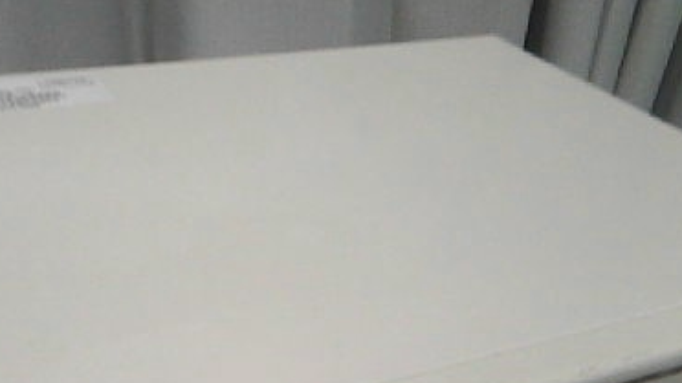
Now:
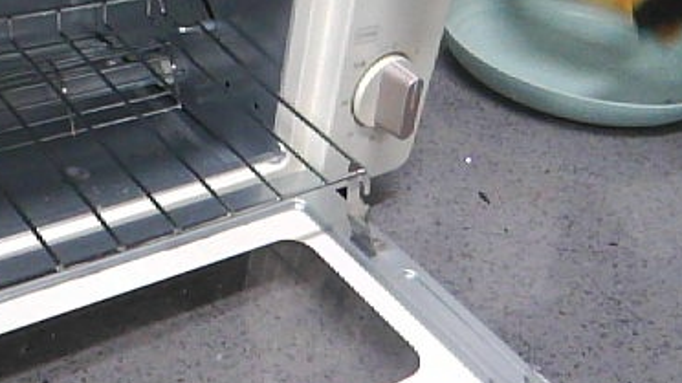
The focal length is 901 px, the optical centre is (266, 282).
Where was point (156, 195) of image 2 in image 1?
out of view
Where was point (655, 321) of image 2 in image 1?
out of view
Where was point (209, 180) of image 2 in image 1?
out of view
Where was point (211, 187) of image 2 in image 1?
out of view
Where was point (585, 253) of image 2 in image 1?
out of view
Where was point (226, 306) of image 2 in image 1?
out of view
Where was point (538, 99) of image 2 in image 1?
out of view
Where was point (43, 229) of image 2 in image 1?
out of view
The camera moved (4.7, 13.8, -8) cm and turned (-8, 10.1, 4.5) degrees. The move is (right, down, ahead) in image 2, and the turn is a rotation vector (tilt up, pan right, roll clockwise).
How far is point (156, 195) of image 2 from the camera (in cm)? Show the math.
In image 1: out of view, so can't triangulate
Estimated depth ≈ 40.4 cm
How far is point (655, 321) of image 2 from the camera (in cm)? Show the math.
In image 1: out of view, so can't triangulate
Estimated depth ≈ 42.9 cm
